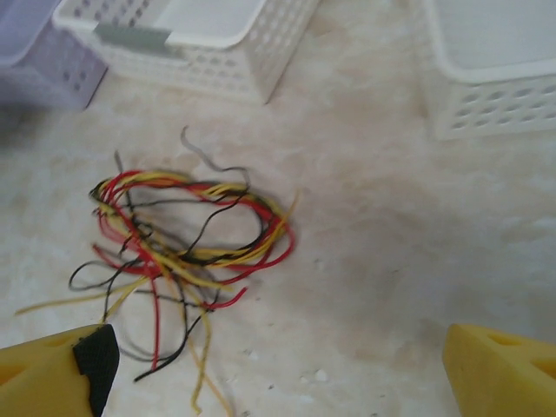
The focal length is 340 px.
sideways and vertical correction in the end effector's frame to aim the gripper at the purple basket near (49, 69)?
Shift 21.8 cm to the left and 5.4 cm up.
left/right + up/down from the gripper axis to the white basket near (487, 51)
The in-plane displacement from the gripper axis to the white basket near (487, 51) amounts to 17.5 cm to the right and 7.0 cm up.
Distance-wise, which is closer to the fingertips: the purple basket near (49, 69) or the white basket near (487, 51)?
The white basket is closer.
